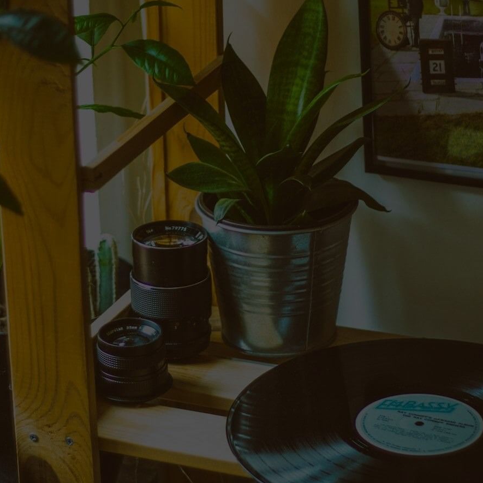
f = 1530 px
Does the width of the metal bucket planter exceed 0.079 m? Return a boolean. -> true
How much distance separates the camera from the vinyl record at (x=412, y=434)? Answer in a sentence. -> That's 1.2 m.
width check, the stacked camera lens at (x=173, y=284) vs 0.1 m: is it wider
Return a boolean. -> false
